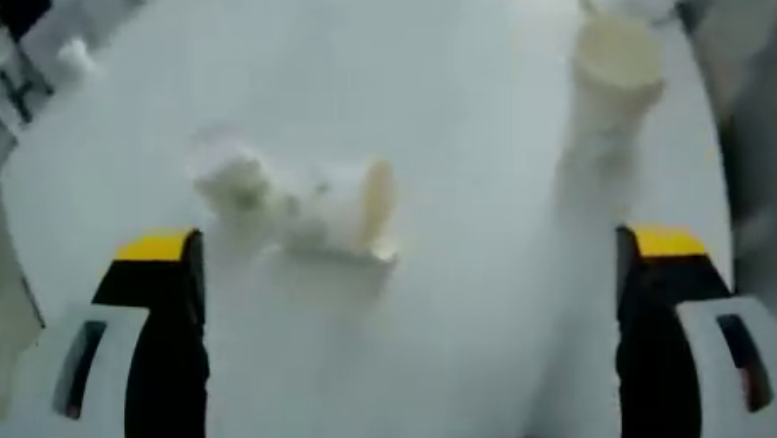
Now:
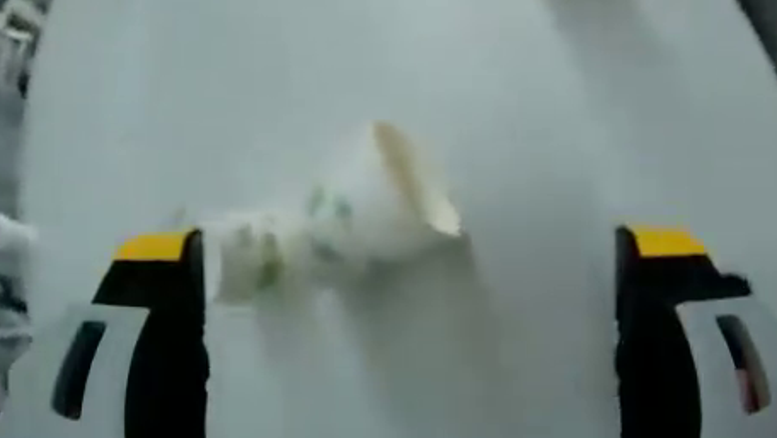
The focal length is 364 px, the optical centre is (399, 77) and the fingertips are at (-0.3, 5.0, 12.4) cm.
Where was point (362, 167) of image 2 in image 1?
[351, 178]
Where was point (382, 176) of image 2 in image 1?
[360, 193]
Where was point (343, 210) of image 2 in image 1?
[321, 188]
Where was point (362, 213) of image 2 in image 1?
[332, 201]
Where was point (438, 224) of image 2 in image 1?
[378, 254]
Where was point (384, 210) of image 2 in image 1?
[347, 215]
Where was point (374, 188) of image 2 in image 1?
[350, 196]
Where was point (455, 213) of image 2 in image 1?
[395, 246]
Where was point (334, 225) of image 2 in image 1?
[310, 194]
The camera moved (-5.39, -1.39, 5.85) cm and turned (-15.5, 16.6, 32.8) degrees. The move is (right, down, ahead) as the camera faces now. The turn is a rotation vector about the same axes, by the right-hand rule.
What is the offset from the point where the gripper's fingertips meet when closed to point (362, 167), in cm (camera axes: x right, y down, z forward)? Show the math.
Same point in image 1: (351, 178)
Lens distortion: small
Without the rotation = (351, 178) rotated by (15.5, -16.6, -32.8) degrees = (285, 124)
Shift in x = 285 - 362 = -77 px
Pixels from centre = 285 - 399 = -114 px
Depth = (focal length · move right - pixels from centre · move ahead) / shift = (364 · (-5.39) - (-114) · 5.85) / (-77) = (-1961.96 - (-666.9)) / (-77) = -1295.06 / (-77) = 16.8 cm
Right of the camera ≈ -1.8 cm
Down from the camera ≈ 4.3 cm
Offset = (right, down, depth) - fingertips = (-1.8, 4.3, 16.8) - (-0.3, 5.0, 12.4) = (-1.5, -0.7, 4.4) cm
Between the fingers? no
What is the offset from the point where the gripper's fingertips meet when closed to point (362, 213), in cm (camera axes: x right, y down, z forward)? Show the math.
Same point in image 1: (332, 201)
Lens distortion: small
Without the rotation = (332, 201) rotated by (15.5, -16.6, -32.8) degrees = (282, 153)
Shift in x = 282 - 362 = -80 px
Pixels from centre = 282 - 399 = -117 px
Depth = (focal length · move right - pixels from centre · move ahead) / shift = (364 · (-5.39) - (-117) · 5.85) / (-80) = (-1961.96 - (-684.45)) / (-80) = -1277.51 / (-80) = 16.0 cm
Right of the camera ≈ -1.7 cm
Down from the camera ≈ 6.3 cm
Offset = (right, down, depth) - fingertips = (-1.7, 6.3, 16.0) - (-0.3, 5.0, 12.4) = (-1.4, 1.3, 3.6) cm
Between the fingers? no
